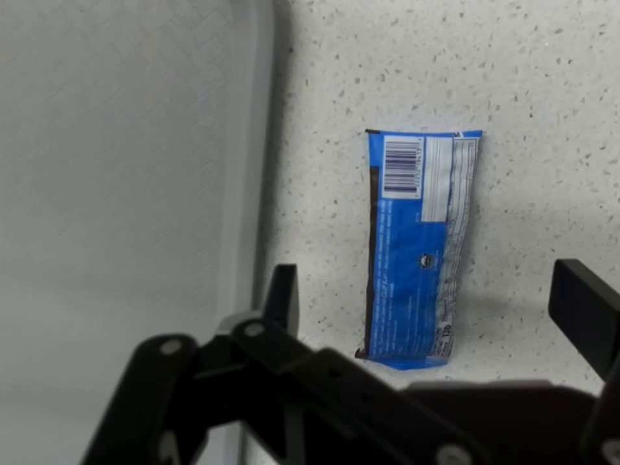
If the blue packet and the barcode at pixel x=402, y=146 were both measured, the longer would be the blue packet.
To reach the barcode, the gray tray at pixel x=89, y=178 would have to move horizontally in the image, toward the right.
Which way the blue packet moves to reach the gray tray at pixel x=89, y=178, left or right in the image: left.
